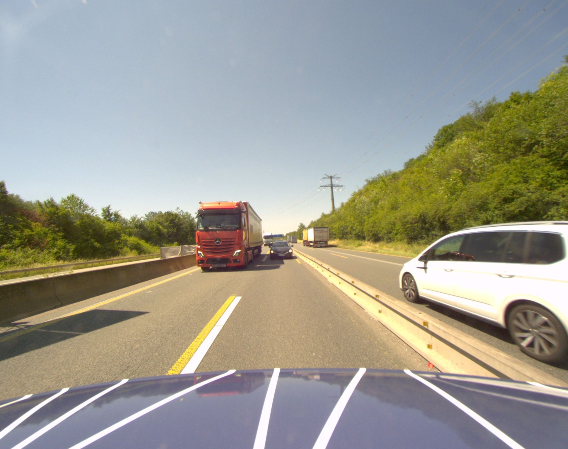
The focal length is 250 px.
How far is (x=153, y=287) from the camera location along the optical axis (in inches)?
374

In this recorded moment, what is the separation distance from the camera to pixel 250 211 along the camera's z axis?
17.1m

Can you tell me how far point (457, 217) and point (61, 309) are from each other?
21766 mm

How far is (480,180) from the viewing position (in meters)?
18.9

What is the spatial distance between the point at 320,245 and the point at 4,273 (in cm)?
3588

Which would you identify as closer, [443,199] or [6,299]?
[6,299]

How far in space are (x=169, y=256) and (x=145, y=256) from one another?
5.94m

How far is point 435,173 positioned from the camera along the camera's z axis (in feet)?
73.6

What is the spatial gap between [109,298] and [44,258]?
31402 millimetres

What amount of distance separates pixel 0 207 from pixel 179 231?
144 ft

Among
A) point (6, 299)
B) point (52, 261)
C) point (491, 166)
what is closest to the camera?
point (6, 299)

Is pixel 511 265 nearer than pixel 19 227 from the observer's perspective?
Yes

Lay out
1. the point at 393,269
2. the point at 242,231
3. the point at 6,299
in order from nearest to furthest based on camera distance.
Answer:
the point at 6,299, the point at 393,269, the point at 242,231

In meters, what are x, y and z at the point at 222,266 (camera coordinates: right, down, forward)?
(-3.14, 2.19, 12.76)

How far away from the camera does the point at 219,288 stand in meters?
8.89

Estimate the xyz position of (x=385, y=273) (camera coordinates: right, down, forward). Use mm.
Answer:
(4389, 2175, 10981)

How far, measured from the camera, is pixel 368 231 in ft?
106

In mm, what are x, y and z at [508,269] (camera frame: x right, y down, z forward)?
(2951, 600, 3374)

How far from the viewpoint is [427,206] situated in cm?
2185

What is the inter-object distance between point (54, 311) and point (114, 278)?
9.22 ft

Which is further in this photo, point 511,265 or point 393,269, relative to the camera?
point 393,269

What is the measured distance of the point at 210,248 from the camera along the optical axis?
12813 mm

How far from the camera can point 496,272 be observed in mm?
3490
